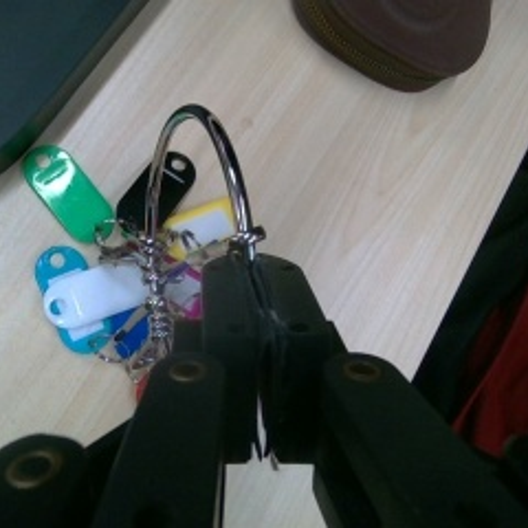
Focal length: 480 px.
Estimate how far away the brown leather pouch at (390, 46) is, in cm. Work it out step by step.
Actual size ≈ 8.8 cm
Edge pixels: (322, 46), (485, 46)
Size in pixels = 485 - 322 = 163 px
Depth = focal length × actual size / size in pixels = 480 × 8.8 / 163 = 25.9 cm
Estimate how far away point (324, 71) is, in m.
0.250
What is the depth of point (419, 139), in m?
0.264
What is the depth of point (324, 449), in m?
0.076
